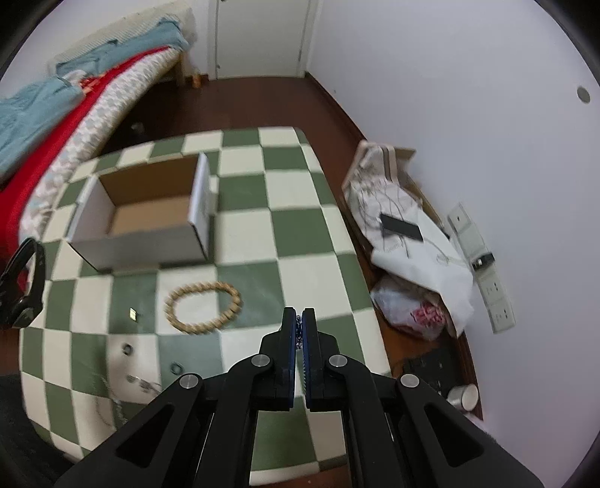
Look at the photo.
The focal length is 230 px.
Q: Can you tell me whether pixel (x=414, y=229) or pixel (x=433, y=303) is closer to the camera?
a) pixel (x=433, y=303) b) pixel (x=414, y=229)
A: a
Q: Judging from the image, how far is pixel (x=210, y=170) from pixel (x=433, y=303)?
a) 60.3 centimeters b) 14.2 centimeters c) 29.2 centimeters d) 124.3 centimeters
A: a
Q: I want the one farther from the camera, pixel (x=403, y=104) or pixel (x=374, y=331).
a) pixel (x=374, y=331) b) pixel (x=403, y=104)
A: b
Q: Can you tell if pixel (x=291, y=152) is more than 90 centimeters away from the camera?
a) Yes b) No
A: b
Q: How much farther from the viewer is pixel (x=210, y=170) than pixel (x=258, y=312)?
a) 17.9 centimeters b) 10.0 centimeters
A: b
